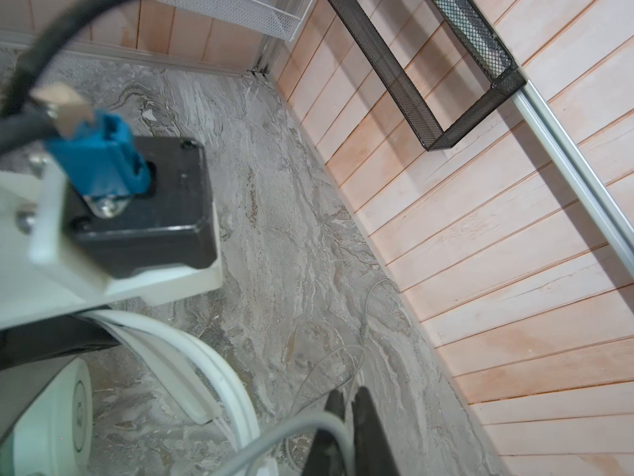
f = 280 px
shift to point the jaws at the white earcup at (55, 410)	20 cm left; 10 cm down
tool tip to the white earcup at (55, 410) along axis	6 cm
